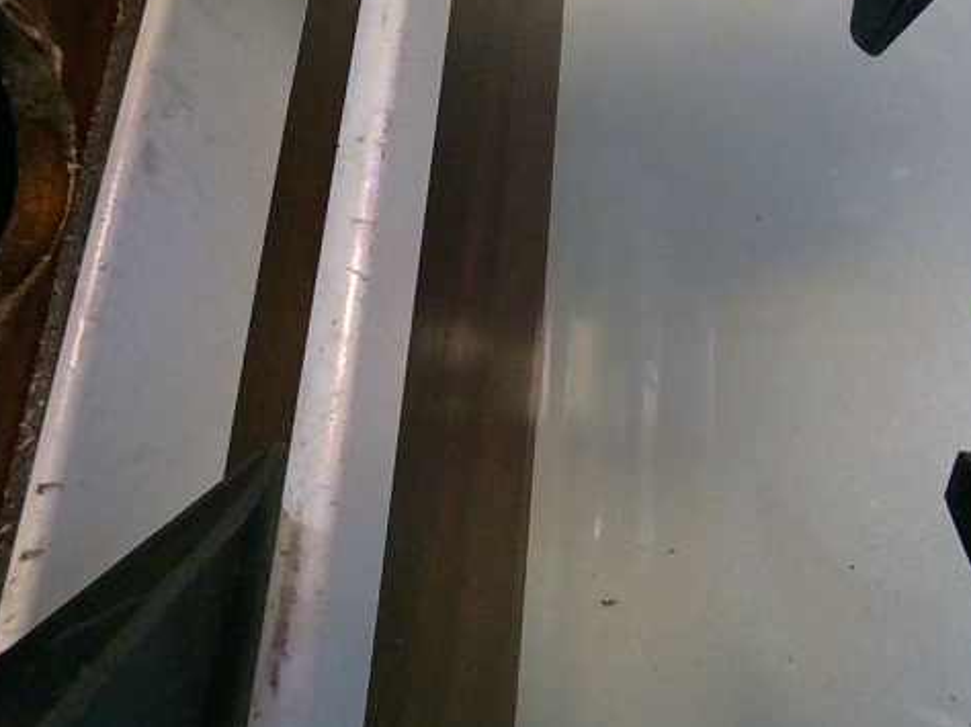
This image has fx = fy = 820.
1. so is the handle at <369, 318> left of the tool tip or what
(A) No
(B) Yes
(B) Yes
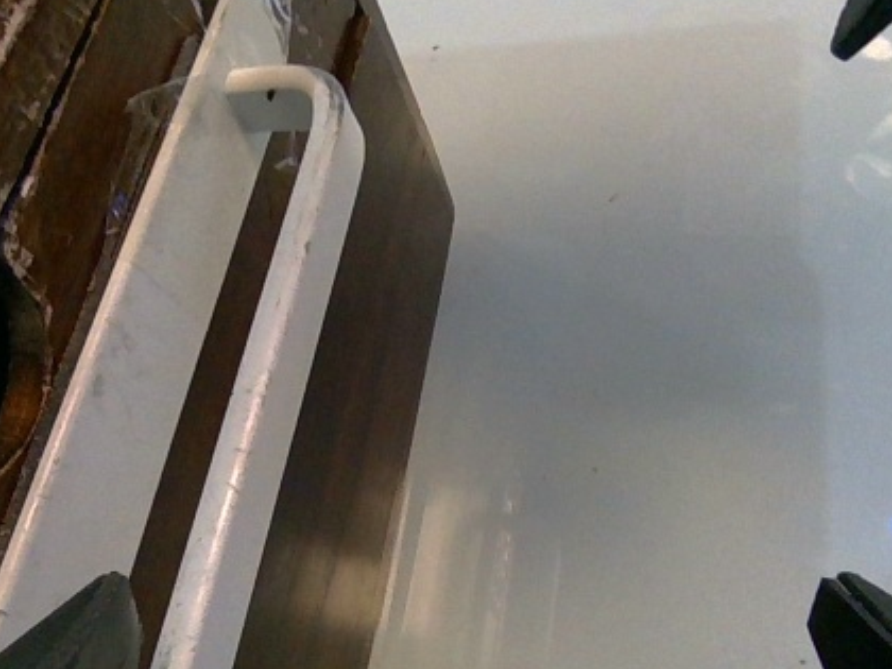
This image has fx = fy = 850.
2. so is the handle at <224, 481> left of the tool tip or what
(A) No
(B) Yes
(B) Yes
